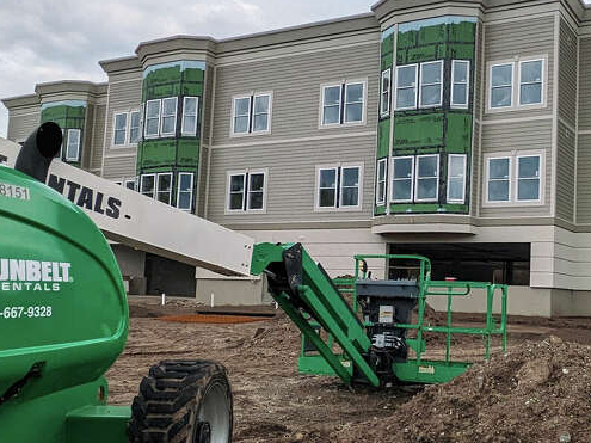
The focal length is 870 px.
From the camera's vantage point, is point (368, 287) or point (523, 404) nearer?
point (523, 404)

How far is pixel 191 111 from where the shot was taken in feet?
121

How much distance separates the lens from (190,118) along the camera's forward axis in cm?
3677

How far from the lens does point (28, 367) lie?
4.70 meters

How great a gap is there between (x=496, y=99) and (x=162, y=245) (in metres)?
20.2

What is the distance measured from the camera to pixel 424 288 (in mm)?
11667

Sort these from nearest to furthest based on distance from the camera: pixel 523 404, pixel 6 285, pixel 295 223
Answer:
pixel 6 285
pixel 523 404
pixel 295 223

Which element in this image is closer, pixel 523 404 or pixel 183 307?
pixel 523 404

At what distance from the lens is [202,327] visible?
23942mm

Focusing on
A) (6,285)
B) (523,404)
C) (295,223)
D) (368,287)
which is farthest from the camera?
(295,223)

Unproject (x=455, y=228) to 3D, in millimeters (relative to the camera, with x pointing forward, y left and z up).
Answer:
(28323, -5269, -249)

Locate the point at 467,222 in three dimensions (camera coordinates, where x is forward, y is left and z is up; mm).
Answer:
(28354, -5678, -55)

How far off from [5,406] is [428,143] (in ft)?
82.2

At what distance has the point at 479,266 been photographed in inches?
1294

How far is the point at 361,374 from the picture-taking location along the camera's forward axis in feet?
39.1

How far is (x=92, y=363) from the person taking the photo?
220 inches

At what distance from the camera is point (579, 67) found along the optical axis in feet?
94.6

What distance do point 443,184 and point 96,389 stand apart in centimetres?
2317

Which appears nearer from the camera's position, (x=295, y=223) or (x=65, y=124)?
(x=295, y=223)

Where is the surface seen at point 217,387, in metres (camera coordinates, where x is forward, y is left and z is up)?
(6.56, 0.54, -1.19)

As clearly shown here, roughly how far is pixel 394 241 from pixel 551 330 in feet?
26.1

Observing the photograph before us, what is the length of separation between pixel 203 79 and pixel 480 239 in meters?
14.3

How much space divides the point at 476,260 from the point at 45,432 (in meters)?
28.0
